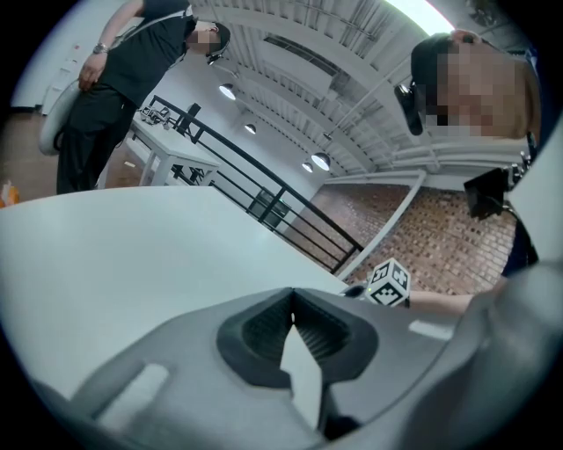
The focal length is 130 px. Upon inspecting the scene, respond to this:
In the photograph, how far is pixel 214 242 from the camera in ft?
0.842

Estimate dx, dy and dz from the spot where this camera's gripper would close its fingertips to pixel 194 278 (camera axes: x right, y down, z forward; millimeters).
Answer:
(-139, 26, 54)

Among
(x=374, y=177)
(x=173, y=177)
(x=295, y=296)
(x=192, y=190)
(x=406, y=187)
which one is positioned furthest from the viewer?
(x=374, y=177)

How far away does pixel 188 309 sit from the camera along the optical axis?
123 millimetres

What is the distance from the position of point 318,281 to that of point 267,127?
17.077 feet

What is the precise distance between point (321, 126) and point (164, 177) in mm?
3253

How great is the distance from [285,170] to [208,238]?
4.761 m

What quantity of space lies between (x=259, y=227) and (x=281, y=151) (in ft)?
15.366

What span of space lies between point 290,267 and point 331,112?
11.055ft

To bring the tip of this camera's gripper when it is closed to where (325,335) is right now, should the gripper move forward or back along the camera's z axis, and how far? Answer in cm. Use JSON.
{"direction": "back", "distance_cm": 4.3}

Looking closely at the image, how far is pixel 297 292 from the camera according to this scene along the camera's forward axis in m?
0.097

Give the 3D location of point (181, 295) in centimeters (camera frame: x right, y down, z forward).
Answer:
(-13.0, 9.1, 13.0)

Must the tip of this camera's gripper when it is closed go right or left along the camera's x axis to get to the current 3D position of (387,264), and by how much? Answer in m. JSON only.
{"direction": "right", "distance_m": 0.202}

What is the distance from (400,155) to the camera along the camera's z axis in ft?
6.246

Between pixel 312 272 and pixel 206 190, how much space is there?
470mm

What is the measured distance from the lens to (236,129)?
13.191 ft

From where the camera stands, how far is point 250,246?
34.1 centimetres

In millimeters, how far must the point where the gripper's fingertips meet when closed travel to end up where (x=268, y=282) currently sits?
184

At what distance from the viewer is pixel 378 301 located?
20.7cm

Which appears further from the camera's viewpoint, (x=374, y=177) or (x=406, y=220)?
(x=374, y=177)

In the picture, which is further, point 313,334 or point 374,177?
point 374,177

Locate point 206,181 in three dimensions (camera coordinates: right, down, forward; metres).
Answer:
(-0.634, -0.341, 0.955)

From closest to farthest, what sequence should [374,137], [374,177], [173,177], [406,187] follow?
[173,177] < [406,187] < [374,137] < [374,177]

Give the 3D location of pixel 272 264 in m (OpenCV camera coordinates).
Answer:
(-0.033, 0.109, 0.339)

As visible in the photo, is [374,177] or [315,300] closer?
[315,300]

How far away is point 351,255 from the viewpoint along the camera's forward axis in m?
1.869

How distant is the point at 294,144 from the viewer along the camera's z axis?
14.169 feet
